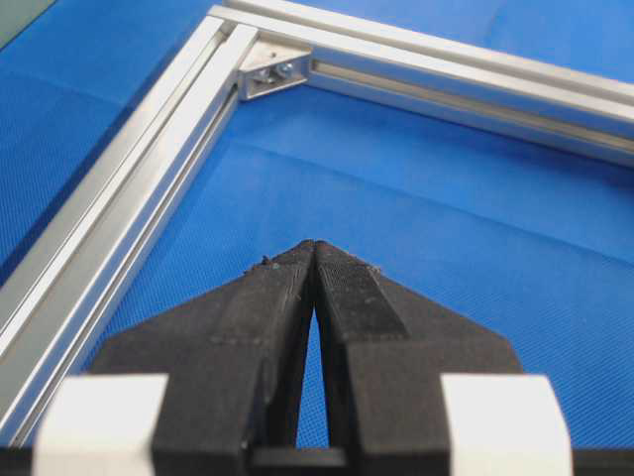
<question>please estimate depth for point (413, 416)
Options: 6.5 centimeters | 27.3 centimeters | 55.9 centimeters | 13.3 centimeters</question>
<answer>6.5 centimeters</answer>
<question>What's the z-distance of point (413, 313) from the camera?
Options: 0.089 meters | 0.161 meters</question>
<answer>0.089 meters</answer>
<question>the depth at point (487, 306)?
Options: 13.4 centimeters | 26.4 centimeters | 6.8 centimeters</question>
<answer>26.4 centimeters</answer>
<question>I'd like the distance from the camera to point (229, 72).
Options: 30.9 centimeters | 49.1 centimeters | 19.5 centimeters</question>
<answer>30.9 centimeters</answer>
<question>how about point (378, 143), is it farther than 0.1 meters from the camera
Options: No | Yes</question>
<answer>Yes</answer>
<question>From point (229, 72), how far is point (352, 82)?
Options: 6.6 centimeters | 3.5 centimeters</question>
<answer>6.6 centimeters</answer>
